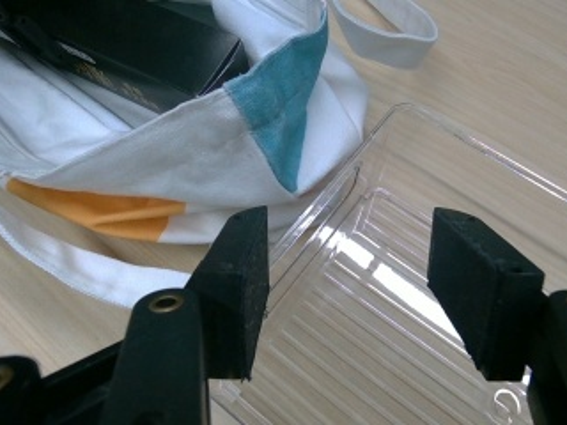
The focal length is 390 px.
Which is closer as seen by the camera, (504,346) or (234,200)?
(504,346)

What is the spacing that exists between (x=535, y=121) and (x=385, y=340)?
8.35 inches

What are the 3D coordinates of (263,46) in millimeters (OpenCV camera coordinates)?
(-13, -108, 252)

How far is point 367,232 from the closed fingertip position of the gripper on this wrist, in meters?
0.13

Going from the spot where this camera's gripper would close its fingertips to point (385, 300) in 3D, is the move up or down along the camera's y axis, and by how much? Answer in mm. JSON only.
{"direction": "down", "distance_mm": 44}

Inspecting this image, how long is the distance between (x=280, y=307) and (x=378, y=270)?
0.204 ft

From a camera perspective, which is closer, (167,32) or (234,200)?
(234,200)

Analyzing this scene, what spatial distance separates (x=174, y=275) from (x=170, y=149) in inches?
2.47

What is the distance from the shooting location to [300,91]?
0.19m

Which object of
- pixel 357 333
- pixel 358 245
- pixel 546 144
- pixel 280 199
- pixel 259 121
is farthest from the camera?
pixel 546 144

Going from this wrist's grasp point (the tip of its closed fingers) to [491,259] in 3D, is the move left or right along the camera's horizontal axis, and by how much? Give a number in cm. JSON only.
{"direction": "right", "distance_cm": 2.2}

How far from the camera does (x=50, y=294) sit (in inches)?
8.94

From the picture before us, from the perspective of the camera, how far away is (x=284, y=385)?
0.20 m

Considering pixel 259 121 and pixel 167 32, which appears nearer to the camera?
pixel 259 121

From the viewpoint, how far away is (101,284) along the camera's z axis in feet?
0.62

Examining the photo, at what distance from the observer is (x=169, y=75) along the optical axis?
0.23 m

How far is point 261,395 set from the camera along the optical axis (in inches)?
7.81

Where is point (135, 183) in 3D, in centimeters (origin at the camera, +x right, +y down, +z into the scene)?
(-6.8, -1.4, 18.5)

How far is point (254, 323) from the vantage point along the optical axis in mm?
83

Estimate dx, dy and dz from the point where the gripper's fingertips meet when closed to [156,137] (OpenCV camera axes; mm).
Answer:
(-71, -38, 56)

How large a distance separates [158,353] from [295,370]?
159 millimetres

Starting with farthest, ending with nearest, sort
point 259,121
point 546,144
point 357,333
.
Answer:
point 546,144, point 357,333, point 259,121

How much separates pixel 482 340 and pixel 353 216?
17.3 cm

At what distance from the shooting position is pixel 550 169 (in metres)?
0.26

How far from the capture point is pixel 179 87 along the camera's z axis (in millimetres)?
226

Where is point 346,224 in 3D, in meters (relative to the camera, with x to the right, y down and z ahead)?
(0.040, 0.007, 0.243)

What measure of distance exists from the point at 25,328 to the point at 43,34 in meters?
0.17
